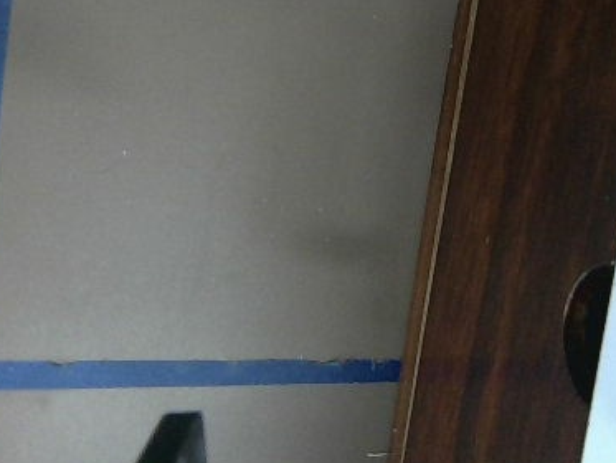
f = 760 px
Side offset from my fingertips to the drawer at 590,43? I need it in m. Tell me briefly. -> Around 0.050m to the right.
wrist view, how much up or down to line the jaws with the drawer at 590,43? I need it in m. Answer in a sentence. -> Nudge it 0.081m up.
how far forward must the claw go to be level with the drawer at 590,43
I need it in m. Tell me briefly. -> 0.069m ahead.
